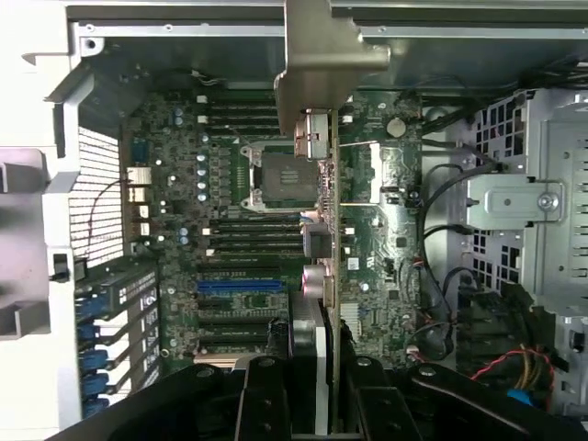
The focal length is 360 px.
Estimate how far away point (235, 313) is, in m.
0.394
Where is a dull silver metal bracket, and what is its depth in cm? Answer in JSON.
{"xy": [329, 55], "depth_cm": 8.8}
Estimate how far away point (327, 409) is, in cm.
11.2
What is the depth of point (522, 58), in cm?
28.3
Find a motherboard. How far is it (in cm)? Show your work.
Location: (225, 197)
Endpoints: (133, 231), (414, 224)
Size in the image = √((414 − 133)² + (231 − 224)²) = 281 px
Physical size ≈ 29.6 cm
Depth = focal length × physical size ÷ size in the image = 360 × 29.6 ÷ 281 = 37.9 cm
